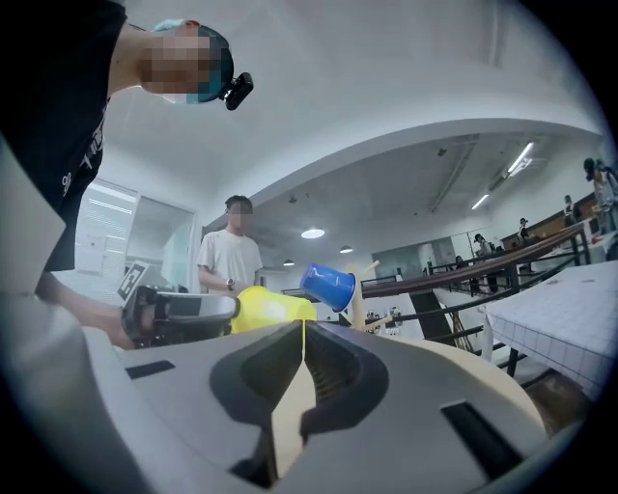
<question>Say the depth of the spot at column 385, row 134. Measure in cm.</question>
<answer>The camera is 95.4cm from the spot at column 385, row 134.</answer>
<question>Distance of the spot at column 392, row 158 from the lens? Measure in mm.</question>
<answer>It's roughly 2543mm from the lens.</answer>
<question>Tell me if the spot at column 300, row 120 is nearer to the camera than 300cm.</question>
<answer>Yes</answer>
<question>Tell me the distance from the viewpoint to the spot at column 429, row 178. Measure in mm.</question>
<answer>About 3026mm.</answer>
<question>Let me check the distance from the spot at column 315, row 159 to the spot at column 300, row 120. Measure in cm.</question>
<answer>Close to 90.1cm.</answer>
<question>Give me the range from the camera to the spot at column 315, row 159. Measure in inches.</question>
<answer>Depth: 49.5in.</answer>
